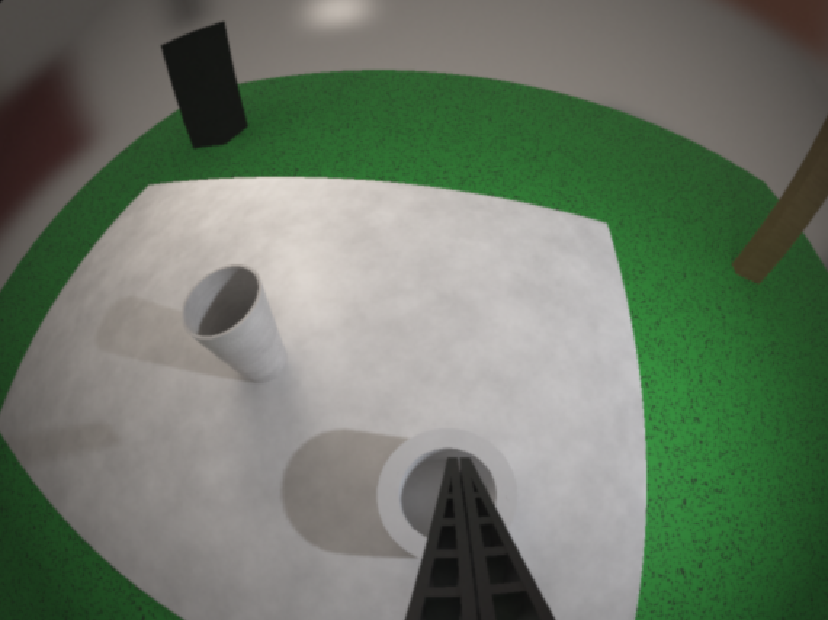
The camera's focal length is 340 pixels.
**Question:** Say the move that gets the fingers lined up with the cup.
**Answer:** 22.5 centimetres left and 5.7 centimetres up

**Question:** Measure the sideways offset of the spot at pixel [375, 546] from the jaws.
**Answer:** 6.1 centimetres left

**Question:** The spot at pixel [217, 568]: how far in front of the fingers, along the direction the hand points?
**Answer:** approximately 4.5 centimetres

**Question:** Is the arm lined up on the roll of tape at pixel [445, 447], give or take 3 centimetres? True or false?
**Answer:** false

**Question:** left/right + up/down from the tool axis to the spot at pixel [372, 511]
**Answer:** 6.5 centimetres left and 11.8 centimetres down

